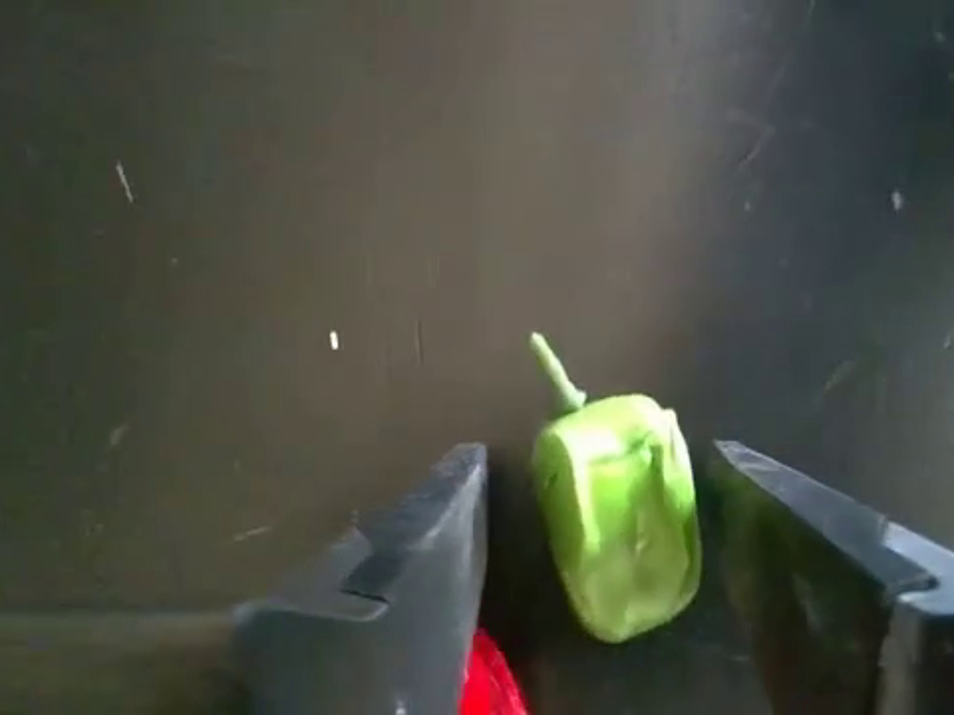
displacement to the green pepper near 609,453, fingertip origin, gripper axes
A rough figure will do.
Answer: I'd say 0 cm left, 1 cm up and 1 cm back.
